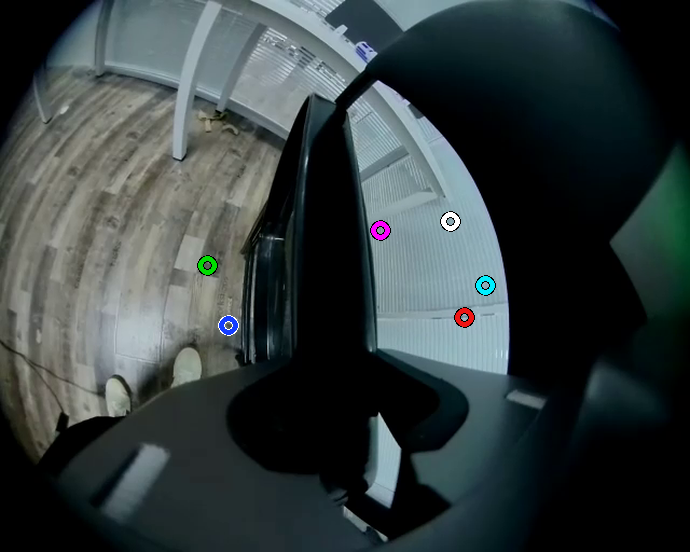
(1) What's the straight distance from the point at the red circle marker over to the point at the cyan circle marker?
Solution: Estimated: 174 millimetres.
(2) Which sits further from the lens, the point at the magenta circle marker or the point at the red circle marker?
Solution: The more distant is the point at the magenta circle marker.
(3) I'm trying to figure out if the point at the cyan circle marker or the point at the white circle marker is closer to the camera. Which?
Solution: The point at the cyan circle marker is closest.
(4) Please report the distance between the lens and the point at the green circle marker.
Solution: It's about 563 millimetres away.
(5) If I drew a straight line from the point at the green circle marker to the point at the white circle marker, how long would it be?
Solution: They're about 1169 millimetres apart.
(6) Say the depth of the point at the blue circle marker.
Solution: About 581 millimetres from the camera.
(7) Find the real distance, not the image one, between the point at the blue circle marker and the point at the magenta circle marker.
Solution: Best guess: 1025 millimetres.
